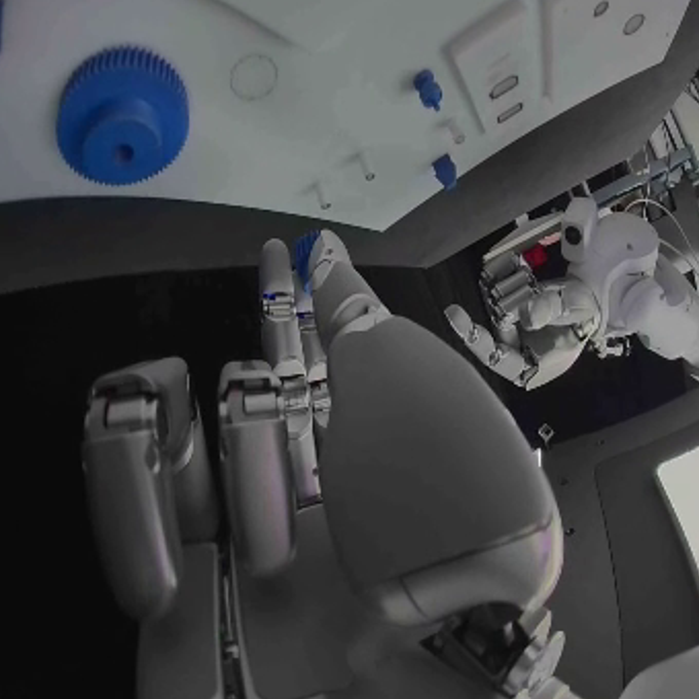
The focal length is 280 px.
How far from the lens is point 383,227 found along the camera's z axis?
341 millimetres

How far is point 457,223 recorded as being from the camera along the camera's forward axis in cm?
44.9

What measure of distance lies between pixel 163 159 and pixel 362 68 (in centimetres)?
10.7

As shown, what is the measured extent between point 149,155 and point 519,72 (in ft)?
0.738

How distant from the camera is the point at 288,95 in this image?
11.9 cm

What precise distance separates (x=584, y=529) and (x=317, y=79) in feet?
7.907

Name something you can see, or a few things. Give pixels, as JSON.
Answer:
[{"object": "blue toothed gear", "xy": [122, 116]}]

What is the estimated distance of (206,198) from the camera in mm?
165

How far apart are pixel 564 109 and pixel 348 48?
0.806 feet

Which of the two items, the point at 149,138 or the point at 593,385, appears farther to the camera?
the point at 593,385

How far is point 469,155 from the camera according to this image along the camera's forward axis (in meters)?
0.236

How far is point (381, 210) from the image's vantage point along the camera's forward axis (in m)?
0.296

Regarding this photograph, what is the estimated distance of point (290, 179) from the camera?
187mm

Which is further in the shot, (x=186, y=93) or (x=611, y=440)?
(x=611, y=440)

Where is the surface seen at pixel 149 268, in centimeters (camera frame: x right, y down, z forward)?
(-17.8, -5.5, 20.4)

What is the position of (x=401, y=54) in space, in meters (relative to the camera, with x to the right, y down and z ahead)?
(0.026, -0.127, 0.113)

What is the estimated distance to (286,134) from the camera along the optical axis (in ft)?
0.474

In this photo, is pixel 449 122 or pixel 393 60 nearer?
pixel 393 60
